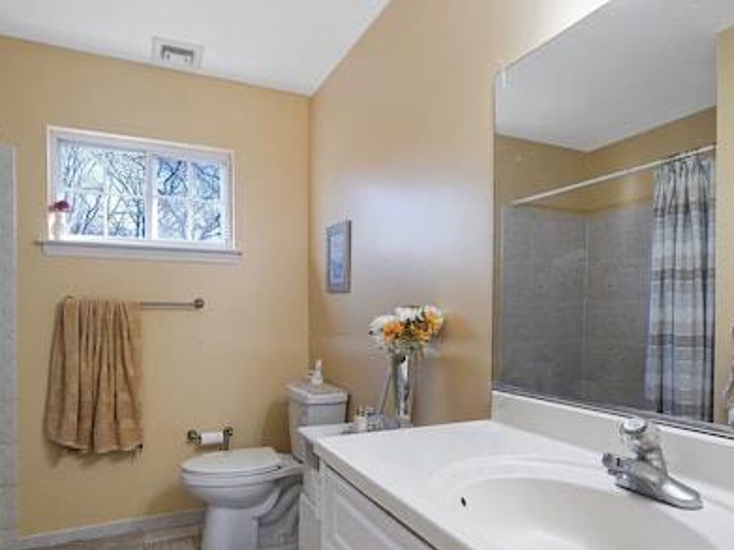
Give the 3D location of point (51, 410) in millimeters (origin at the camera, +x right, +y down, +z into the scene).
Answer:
(-1614, 704, 2453)

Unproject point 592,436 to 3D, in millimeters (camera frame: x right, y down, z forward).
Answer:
(534, 383, 1075)

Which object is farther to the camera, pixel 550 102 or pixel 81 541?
pixel 81 541

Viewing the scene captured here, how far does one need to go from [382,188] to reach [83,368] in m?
1.79

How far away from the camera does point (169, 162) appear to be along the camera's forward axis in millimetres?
2919

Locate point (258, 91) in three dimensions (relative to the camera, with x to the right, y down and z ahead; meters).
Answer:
(-0.66, -1.11, 3.02)

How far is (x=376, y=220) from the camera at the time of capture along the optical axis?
2.22m

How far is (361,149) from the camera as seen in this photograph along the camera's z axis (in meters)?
2.39

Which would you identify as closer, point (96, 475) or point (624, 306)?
point (624, 306)

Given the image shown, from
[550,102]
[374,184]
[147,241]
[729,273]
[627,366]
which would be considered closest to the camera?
[729,273]

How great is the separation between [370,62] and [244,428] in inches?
83.7

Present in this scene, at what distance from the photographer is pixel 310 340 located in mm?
2989

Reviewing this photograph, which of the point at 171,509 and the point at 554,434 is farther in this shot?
the point at 171,509

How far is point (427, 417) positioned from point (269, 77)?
221cm

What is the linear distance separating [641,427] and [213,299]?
244cm

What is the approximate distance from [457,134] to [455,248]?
0.39 meters

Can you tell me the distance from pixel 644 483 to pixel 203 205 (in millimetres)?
2730

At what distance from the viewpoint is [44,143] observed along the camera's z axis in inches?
101

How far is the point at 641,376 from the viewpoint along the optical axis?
1029 millimetres

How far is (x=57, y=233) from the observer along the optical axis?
8.47 feet

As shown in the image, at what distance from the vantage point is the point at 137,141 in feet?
9.14

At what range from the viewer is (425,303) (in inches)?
71.5

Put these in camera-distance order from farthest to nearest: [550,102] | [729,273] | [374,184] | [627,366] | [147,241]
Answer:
[147,241], [374,184], [550,102], [627,366], [729,273]
